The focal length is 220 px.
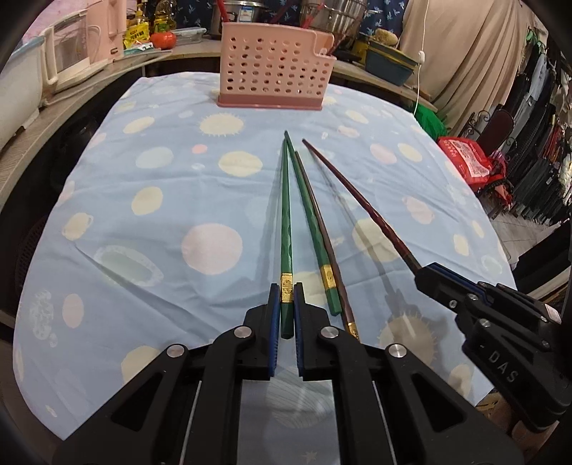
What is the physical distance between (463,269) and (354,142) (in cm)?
23.8

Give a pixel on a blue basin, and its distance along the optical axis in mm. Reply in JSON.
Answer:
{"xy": [389, 64], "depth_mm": 578}

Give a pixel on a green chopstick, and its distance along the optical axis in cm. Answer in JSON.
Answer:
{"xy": [286, 214], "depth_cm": 19.2}

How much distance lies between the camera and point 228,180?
21.2 centimetres

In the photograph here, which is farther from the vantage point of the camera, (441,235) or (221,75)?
(221,75)

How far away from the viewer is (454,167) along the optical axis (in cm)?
36.6

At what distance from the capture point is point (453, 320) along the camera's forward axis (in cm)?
16.4

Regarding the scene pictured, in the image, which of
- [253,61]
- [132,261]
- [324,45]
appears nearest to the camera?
[132,261]

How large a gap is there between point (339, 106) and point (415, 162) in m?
0.187

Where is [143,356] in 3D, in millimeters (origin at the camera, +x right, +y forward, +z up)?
(-98, 109, -85)

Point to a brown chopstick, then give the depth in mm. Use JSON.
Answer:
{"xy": [330, 258], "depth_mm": 179}

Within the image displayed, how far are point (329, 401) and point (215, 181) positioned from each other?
215 millimetres

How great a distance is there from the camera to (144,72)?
45.6cm

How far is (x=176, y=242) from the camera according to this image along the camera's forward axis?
16.3 centimetres

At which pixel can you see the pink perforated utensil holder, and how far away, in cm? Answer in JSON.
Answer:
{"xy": [275, 72], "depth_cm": 27.4}

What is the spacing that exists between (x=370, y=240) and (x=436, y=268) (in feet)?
0.256

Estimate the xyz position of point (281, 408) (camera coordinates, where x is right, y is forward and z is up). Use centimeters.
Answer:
(-0.3, 11.0, -11.5)

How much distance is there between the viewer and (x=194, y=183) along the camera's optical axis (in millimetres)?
202

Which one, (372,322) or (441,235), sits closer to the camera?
(372,322)

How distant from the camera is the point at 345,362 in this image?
0.204 ft

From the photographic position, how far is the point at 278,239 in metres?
0.184
